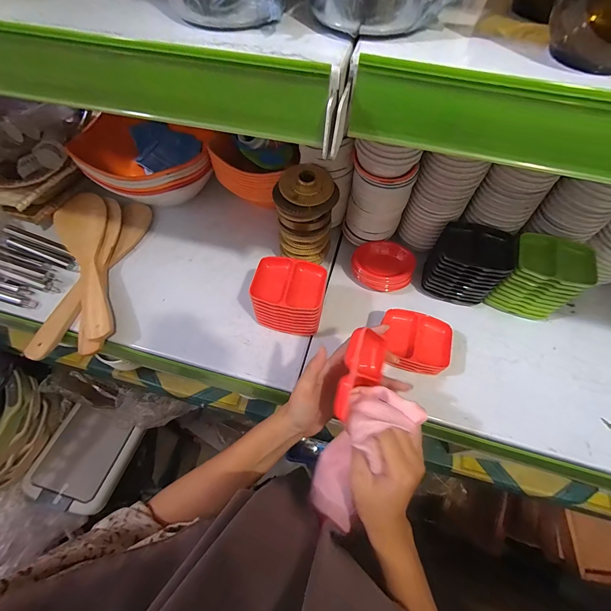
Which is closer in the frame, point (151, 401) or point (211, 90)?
point (211, 90)

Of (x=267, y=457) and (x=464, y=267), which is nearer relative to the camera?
(x=267, y=457)

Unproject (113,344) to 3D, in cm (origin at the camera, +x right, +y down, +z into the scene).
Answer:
(-29.4, 6.0, 47.2)

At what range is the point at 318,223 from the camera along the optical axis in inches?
17.92

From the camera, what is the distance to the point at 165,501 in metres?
0.357

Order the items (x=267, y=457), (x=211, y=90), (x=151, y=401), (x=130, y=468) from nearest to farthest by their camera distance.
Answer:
1. (x=211, y=90)
2. (x=267, y=457)
3. (x=151, y=401)
4. (x=130, y=468)

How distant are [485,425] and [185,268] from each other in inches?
20.95

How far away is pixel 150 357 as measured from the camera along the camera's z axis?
18.70 inches

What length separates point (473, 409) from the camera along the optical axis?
17.14 inches

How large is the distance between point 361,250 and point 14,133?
58.3cm

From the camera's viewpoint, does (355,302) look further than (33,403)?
No

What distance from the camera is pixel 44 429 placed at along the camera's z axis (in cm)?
70.9

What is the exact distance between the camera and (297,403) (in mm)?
327

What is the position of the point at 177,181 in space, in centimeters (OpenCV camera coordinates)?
(-22.0, -21.2, 52.7)

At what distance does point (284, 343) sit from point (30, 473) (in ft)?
2.281

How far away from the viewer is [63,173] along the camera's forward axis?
0.550 metres

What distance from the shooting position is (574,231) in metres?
0.451

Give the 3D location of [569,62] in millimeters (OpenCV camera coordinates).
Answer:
(160, -147, 187)

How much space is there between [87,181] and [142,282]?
0.847 feet

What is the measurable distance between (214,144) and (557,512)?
93.3cm

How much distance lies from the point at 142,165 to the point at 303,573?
67.7 centimetres

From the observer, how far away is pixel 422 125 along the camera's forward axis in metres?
0.205

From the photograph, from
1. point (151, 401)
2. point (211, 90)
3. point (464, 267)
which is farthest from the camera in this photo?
point (151, 401)
